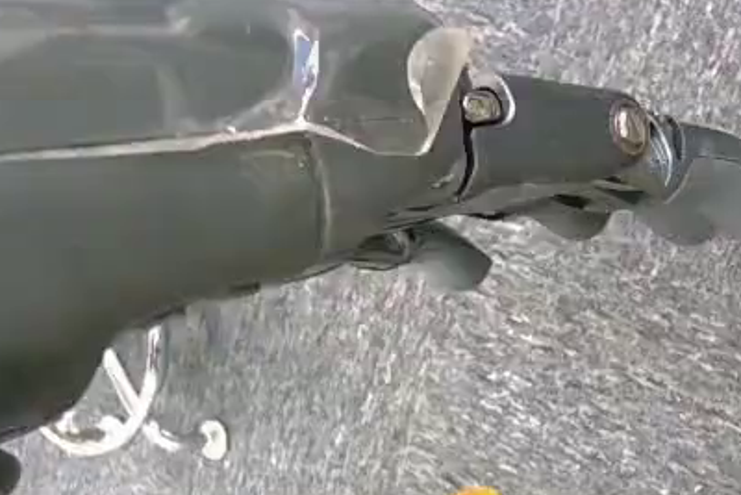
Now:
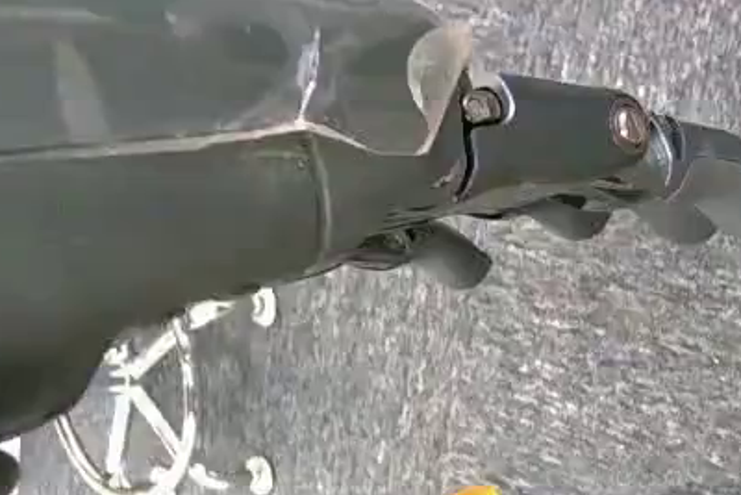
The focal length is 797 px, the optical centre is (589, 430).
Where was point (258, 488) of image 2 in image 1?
[210, 452]
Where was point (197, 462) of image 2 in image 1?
[152, 419]
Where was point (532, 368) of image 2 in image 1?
[501, 377]
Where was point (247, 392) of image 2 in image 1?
[211, 354]
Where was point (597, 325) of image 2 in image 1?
[569, 346]
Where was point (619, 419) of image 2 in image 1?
[578, 440]
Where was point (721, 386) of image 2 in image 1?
[680, 424]
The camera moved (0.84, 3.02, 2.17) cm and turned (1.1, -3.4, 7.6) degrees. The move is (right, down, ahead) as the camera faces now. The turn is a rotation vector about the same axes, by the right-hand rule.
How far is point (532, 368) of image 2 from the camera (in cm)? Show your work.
Same point in image 1: (501, 377)
Lens distortion: small
Without the rotation = (501, 377) rotated by (-1.1, 3.4, -7.6) degrees = (543, 401)
Disparity in y = 401 - 368 = 33 px
Pixels from centre = 401 - 430 = -29 px
Depth = (focal length · move down - pixels from centre · move ahead) / disparity = (797 · 3.02 - (-29) · 2.17) / 33 = (2406.94 - (-62.93)) / 33 = 2469.87 / 33 = 74.8 cm
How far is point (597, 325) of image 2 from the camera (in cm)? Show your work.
Same point in image 1: (569, 346)
Lens distortion: small
Without the rotation = (569, 346) rotated by (-1.1, 3.4, -7.6) degrees = (606, 362)
Disparity in y = 362 - 325 = 37 px
Pixels from centre = 362 - 430 = -68 px
Depth = (focal length · move down - pixels from centre · move ahead) / disparity = (797 · 3.02 - (-68) · 2.17) / 37 = (2406.94 - (-147.56)) / 37 = 2554.5 / 37 = 69.0 cm
